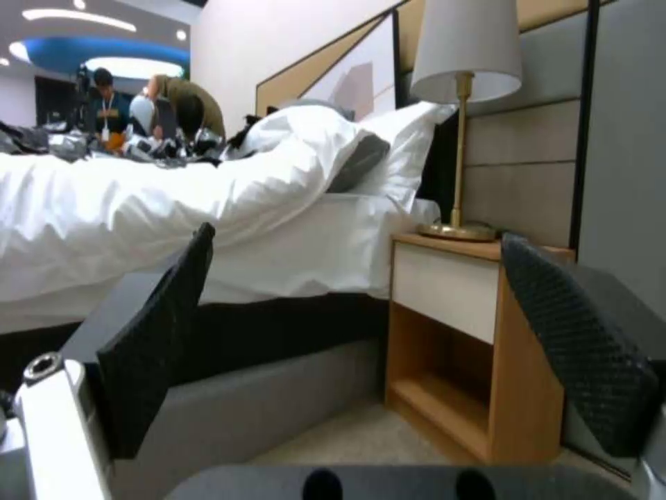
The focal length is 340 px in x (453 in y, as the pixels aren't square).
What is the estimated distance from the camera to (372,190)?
1.070 meters

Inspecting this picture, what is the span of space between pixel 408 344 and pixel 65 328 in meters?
0.906

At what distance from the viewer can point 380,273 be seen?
100.8 centimetres

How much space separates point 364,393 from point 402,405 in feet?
0.460

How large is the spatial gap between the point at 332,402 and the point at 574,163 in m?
0.845

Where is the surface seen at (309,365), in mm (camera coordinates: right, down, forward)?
(-61, 237, 940)

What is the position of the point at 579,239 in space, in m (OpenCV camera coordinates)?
(0.670, -0.027, 0.896)

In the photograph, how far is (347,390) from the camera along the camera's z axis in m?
1.071

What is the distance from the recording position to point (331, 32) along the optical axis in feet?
5.856

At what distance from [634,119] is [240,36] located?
8.983 ft

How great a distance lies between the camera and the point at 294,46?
6.892 ft

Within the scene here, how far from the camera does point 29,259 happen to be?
0.540m

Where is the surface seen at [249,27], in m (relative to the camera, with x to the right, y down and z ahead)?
(-0.648, -1.330, 2.642)

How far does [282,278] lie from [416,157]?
0.575 m

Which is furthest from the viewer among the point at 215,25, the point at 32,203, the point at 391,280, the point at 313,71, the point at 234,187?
the point at 215,25

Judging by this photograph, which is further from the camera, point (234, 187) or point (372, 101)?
point (372, 101)

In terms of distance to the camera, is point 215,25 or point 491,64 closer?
point 491,64

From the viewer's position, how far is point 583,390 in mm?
84

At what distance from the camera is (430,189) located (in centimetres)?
121.9

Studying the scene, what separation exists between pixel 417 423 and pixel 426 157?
639 mm

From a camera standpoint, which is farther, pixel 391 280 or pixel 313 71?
pixel 313 71

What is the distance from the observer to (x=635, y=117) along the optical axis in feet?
2.608

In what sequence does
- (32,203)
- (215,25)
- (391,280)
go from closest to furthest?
(32,203)
(391,280)
(215,25)
